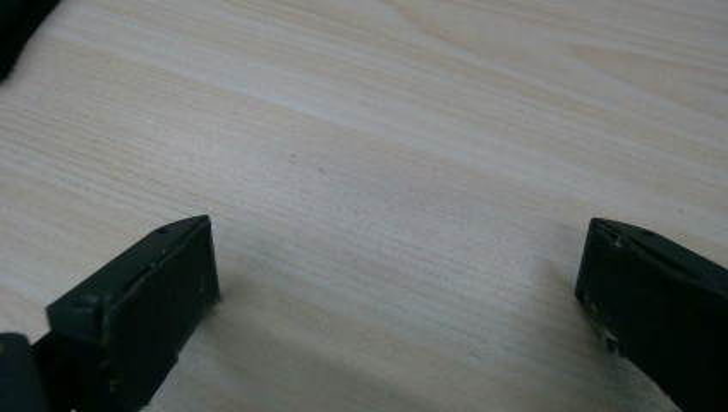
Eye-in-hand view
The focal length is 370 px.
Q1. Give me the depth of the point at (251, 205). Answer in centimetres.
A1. 11.2 cm

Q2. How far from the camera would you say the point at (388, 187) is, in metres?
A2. 0.115 m

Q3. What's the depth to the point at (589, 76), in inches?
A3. 5.4 in

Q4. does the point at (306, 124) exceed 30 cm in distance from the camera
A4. no

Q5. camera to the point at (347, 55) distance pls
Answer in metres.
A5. 0.141 m

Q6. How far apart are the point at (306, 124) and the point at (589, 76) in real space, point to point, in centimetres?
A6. 10.6 cm

